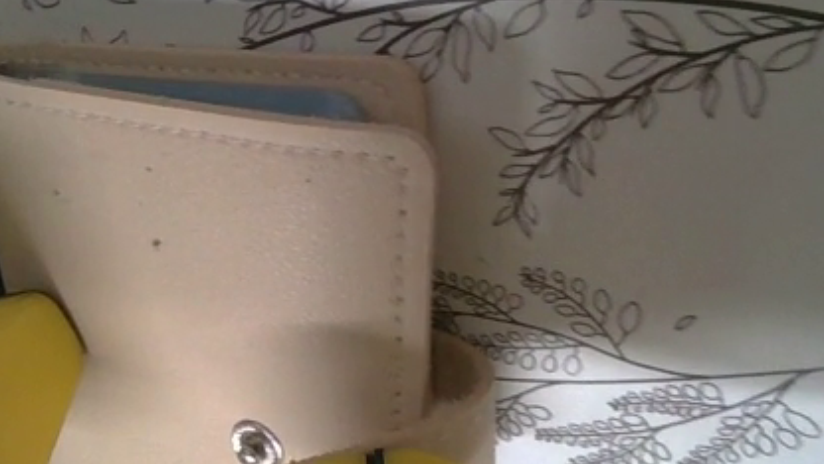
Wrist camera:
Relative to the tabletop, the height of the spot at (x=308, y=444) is 1.8 cm.
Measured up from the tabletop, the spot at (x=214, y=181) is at 1.8 cm.
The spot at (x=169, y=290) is 1.8 cm above the tabletop.
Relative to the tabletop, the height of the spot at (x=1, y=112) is 1.7 cm.
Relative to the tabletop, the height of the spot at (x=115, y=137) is 1.8 cm.
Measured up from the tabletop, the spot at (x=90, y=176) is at 1.8 cm.
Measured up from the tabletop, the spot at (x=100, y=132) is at 1.8 cm.
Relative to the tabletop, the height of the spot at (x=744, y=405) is 0.0 cm.
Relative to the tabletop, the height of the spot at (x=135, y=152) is 1.8 cm.
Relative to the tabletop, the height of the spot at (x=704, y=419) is 0.0 cm.
